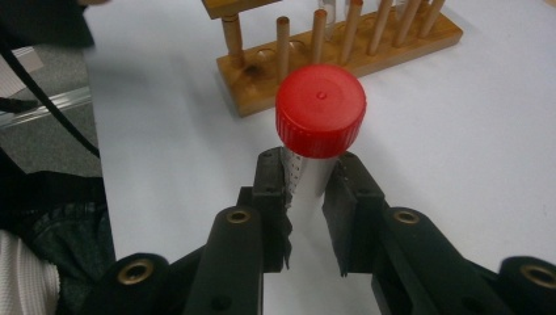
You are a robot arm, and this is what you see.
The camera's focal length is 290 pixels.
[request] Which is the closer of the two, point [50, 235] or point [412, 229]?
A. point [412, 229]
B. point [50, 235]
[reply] A
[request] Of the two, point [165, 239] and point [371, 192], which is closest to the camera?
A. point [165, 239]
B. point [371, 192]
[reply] B
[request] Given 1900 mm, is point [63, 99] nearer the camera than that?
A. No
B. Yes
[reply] B
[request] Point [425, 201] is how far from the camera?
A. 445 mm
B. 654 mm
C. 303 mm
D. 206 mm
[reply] D
